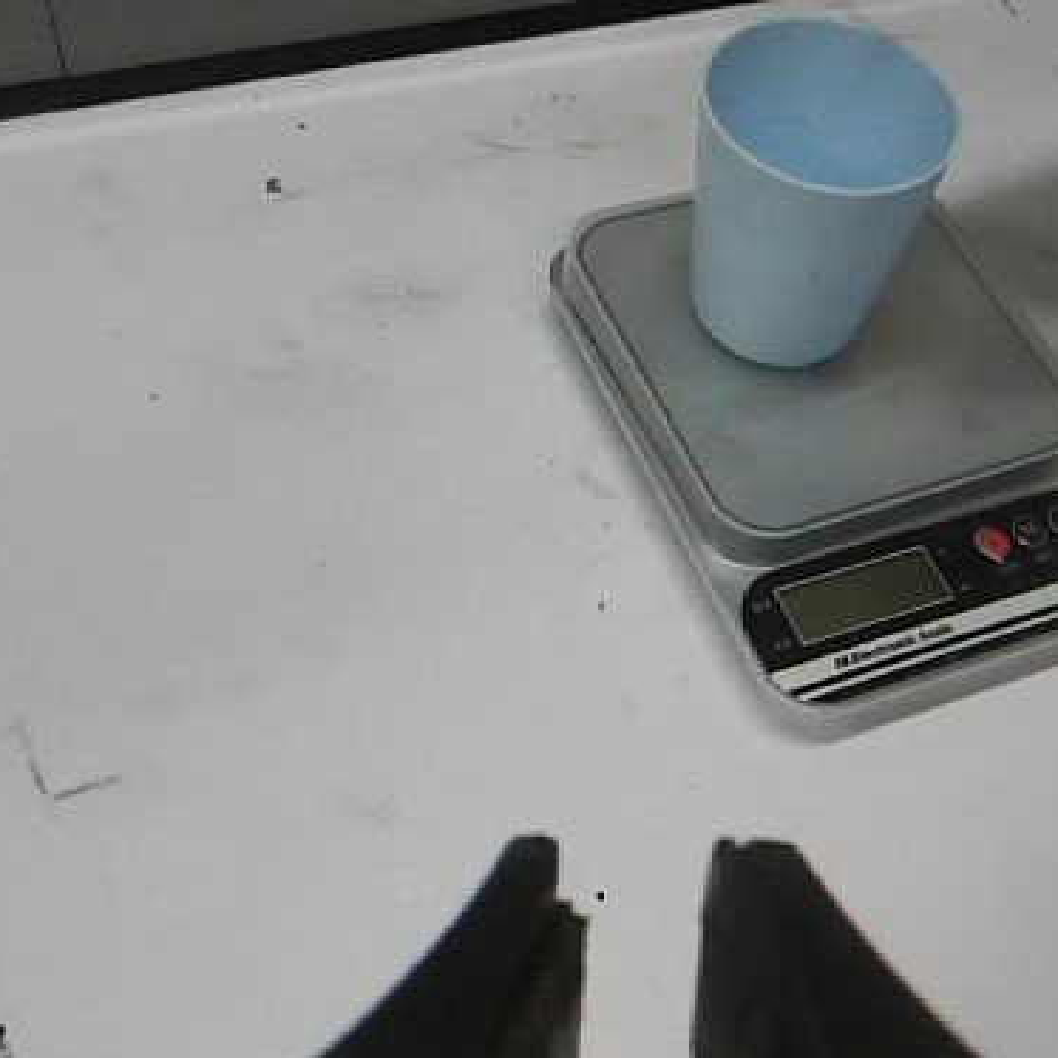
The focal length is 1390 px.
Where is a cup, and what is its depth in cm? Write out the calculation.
Pixel: (826, 126)
Edge pixels: (696, 180), (924, 204)
Size in the image = √((924 − 696)² + (204 − 180)²) = 229 px
Physical size ≈ 6.6 cm
Depth = focal length × physical size / size in the image = 1390 × 6.6 / 229 = 40.1 cm
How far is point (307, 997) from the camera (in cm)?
35.9
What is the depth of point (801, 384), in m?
0.45
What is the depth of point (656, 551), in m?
0.45
